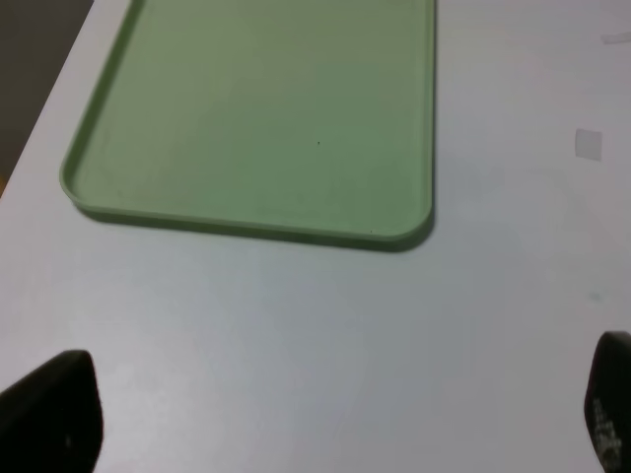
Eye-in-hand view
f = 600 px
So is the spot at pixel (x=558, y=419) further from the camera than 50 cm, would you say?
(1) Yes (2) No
2
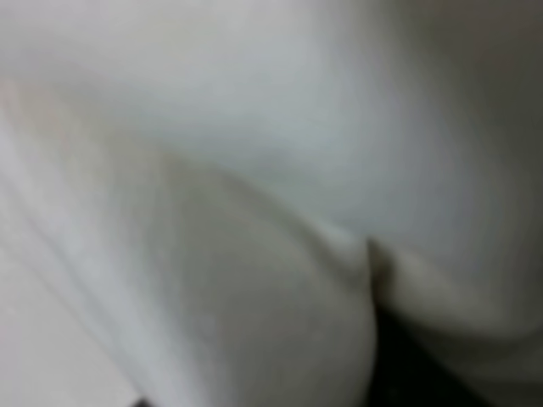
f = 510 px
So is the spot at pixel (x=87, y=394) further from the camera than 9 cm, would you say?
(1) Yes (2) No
1
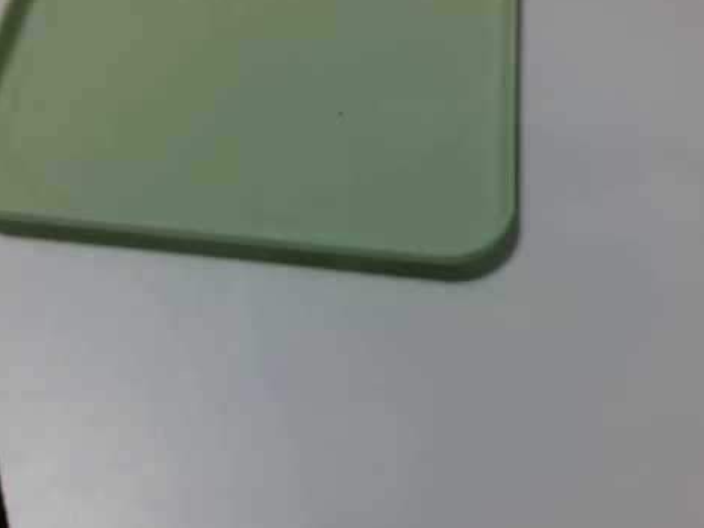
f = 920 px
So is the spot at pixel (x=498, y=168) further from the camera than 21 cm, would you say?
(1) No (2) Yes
2
